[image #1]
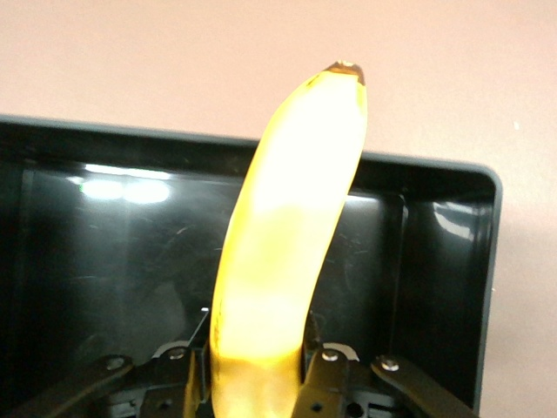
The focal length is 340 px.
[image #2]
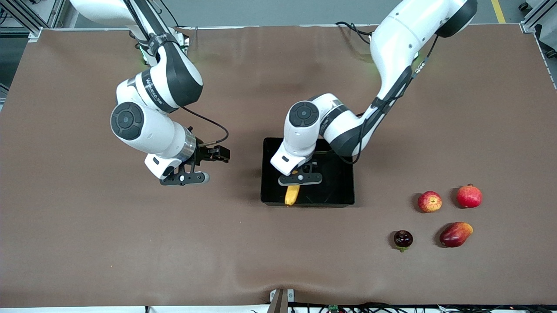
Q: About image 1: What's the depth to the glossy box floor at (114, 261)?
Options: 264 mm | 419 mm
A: 264 mm
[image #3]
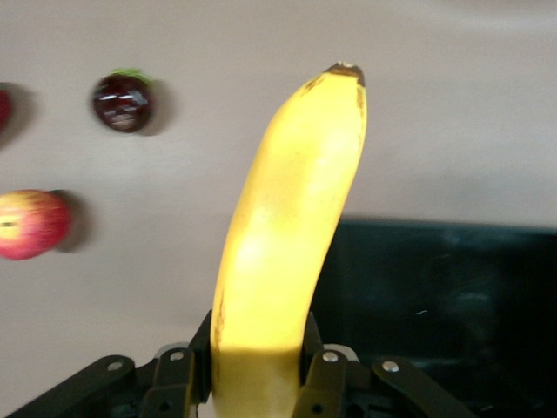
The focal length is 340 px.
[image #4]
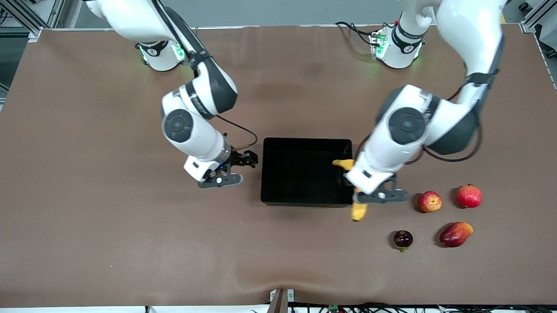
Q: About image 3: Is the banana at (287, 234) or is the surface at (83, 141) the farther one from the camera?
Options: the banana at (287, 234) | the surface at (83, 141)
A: the surface at (83, 141)
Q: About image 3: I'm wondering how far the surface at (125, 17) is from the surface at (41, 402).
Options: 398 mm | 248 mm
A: 398 mm
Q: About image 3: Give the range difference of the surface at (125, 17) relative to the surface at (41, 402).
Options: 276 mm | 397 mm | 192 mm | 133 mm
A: 276 mm
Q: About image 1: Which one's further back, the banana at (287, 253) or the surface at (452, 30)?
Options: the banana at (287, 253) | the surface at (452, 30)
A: the surface at (452, 30)
